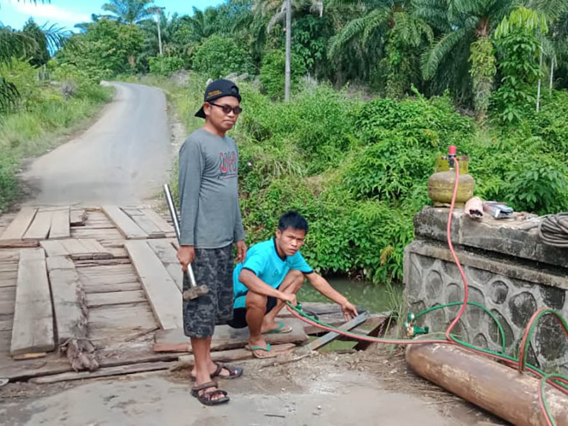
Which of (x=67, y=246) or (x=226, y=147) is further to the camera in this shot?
(x=67, y=246)

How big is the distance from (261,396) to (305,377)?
412mm

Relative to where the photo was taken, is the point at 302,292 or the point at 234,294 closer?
the point at 234,294

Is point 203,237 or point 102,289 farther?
point 102,289

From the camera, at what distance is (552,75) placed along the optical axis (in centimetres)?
2324

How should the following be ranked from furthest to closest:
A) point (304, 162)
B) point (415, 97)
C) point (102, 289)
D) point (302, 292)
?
1. point (415, 97)
2. point (304, 162)
3. point (302, 292)
4. point (102, 289)

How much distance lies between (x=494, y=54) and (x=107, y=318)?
711 inches

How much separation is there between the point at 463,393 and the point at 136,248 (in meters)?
4.37

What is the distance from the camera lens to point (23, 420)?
3091mm

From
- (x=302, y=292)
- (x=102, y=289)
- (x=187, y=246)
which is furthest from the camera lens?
(x=302, y=292)

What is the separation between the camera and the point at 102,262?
6.35 metres

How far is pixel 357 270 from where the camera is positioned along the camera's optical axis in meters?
9.68

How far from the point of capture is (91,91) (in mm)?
28254

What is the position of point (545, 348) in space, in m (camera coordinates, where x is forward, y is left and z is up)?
(3.26, -1.44, -0.75)

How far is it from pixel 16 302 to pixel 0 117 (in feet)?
39.4

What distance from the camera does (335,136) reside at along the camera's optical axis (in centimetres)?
1316

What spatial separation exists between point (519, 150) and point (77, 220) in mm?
7853

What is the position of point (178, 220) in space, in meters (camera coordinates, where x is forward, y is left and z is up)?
(3.63, 0.63, -0.05)

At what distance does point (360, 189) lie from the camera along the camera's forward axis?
35.6ft

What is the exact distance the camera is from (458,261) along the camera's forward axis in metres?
3.83

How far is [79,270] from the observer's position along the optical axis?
607 centimetres

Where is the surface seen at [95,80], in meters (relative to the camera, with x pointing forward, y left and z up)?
(30.86, 9.45, 6.65)

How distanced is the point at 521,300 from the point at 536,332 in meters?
0.19
